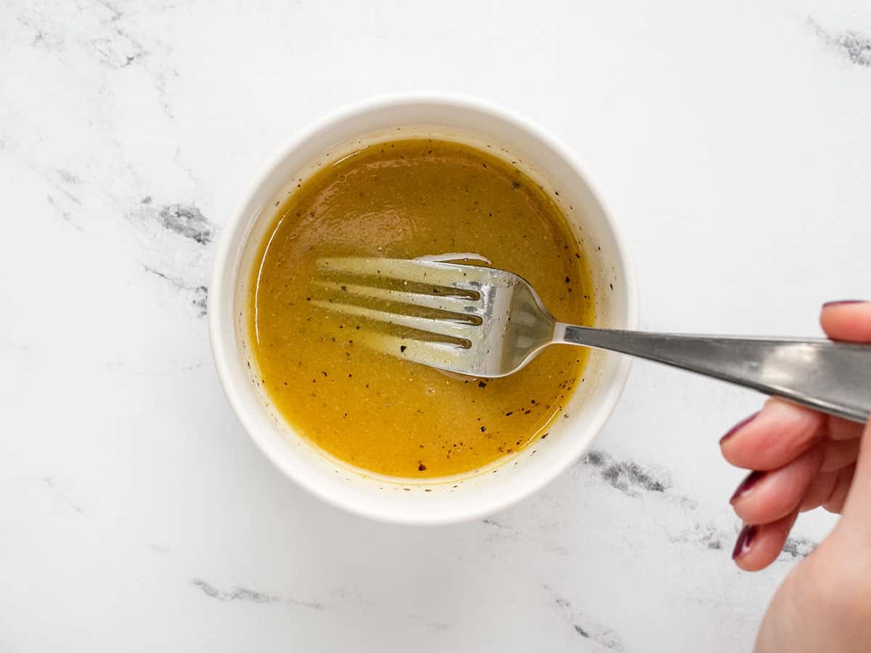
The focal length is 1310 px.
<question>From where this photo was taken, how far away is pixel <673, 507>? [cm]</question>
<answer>36.0 cm</answer>
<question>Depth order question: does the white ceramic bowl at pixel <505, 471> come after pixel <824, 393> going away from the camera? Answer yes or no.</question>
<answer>yes</answer>
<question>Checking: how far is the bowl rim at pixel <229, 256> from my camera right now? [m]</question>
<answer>0.316 m</answer>
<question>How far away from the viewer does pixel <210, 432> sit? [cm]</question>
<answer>35.7 cm</answer>
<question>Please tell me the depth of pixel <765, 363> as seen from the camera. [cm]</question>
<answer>28.7 cm</answer>
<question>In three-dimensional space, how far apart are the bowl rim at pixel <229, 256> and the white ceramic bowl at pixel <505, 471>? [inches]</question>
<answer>3.6 in</answer>
